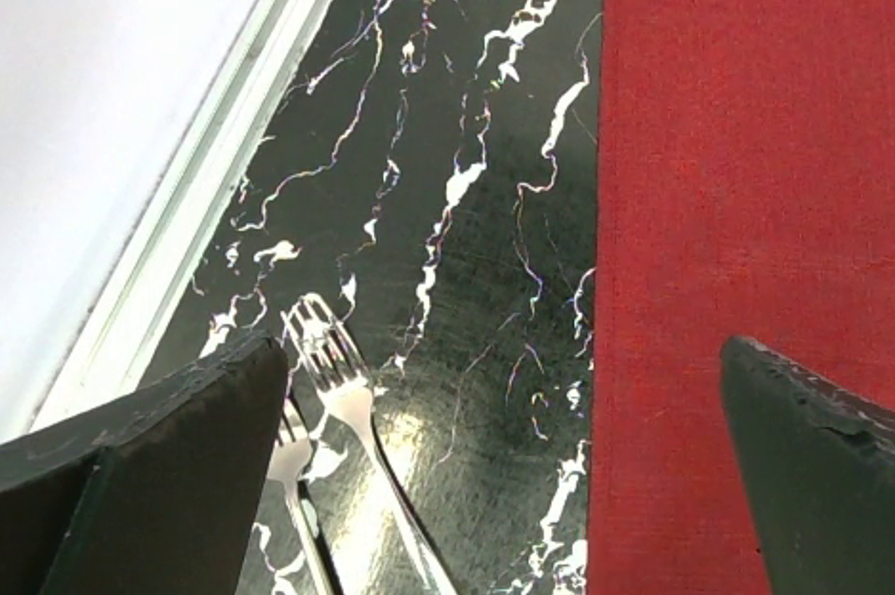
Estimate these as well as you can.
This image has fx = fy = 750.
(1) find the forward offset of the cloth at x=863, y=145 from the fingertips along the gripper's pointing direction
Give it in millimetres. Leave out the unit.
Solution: 223
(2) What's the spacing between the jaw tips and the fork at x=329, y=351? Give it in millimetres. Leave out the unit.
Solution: 244
